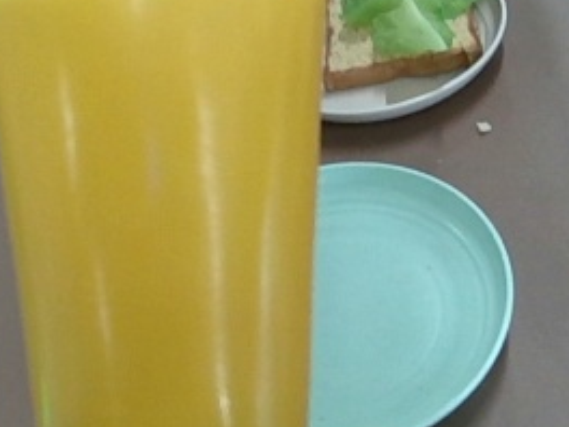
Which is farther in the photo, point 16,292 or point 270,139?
point 16,292

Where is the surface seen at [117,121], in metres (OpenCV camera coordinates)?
(-0.018, -0.010, 0.086)

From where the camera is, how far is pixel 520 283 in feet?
1.57

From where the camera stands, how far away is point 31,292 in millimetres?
96

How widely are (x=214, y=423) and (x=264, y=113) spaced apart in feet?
0.12

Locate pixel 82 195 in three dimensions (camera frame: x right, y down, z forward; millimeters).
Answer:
(-22, -2, 89)

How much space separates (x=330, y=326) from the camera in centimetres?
48.0

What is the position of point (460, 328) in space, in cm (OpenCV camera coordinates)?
(9.4, 6.2, 45.5)

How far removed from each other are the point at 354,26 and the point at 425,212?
18.1 cm

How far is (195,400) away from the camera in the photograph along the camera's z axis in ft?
0.32

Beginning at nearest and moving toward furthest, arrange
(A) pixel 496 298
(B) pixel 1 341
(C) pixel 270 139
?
(C) pixel 270 139
(A) pixel 496 298
(B) pixel 1 341

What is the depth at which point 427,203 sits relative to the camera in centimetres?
51.2

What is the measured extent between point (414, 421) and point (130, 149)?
1.169 feet

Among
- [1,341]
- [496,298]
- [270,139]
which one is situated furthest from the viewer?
[1,341]

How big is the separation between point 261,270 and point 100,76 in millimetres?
28

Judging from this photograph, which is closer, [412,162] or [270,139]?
[270,139]

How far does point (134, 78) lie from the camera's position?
85 millimetres

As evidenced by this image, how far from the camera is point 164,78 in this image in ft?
0.28

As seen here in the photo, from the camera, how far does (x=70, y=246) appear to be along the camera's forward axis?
9.1 cm

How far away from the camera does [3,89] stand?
90 millimetres

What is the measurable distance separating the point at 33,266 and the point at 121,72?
0.084 ft

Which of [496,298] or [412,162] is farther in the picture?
[412,162]

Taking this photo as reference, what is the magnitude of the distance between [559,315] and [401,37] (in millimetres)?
234
